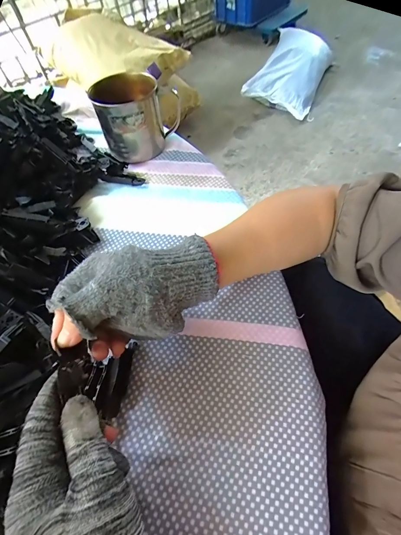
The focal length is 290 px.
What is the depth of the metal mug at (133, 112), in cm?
41.5
